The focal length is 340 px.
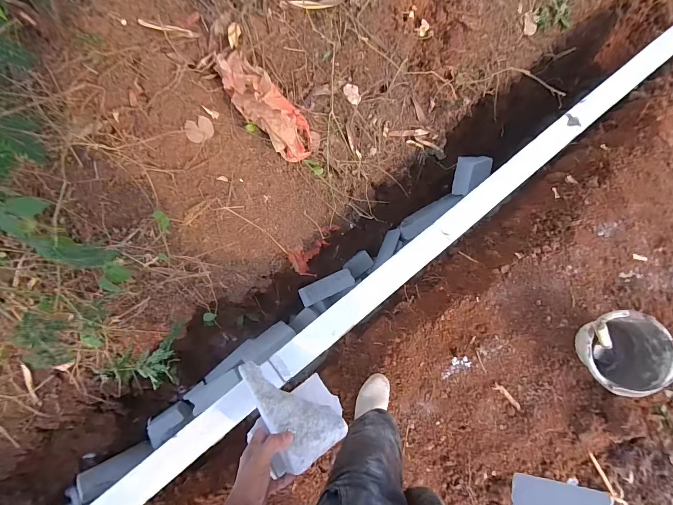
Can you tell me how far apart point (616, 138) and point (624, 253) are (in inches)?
22.74

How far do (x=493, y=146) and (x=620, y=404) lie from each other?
1070 mm

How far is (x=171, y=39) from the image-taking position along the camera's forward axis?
3.082ft

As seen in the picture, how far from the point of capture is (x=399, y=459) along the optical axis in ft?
2.228

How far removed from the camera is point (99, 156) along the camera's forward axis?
887mm

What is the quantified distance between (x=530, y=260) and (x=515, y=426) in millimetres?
599

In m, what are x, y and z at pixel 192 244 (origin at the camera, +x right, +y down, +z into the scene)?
(-0.431, -0.025, 1.024)

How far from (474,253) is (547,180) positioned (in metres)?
0.498

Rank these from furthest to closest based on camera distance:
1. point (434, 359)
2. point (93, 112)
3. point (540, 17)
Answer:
point (540, 17) > point (434, 359) > point (93, 112)

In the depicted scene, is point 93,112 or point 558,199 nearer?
point 93,112

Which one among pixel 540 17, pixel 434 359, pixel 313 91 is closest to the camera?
pixel 313 91

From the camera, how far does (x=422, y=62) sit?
120.1 centimetres

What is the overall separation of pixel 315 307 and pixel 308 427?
0.814m

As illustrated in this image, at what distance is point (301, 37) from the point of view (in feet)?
3.471

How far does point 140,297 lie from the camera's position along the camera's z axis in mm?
997

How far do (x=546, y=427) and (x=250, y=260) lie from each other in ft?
3.734

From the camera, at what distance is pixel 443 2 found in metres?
1.223

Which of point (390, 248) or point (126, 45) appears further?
point (390, 248)

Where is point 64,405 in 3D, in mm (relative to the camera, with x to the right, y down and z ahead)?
(-803, 452, 1008)

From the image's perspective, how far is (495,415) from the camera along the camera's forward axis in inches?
46.56

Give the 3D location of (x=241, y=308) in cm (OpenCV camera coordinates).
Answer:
(-32.5, 19.2, 117.1)

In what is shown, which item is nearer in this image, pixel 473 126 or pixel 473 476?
pixel 473 476

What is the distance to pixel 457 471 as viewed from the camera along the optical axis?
1.153 meters
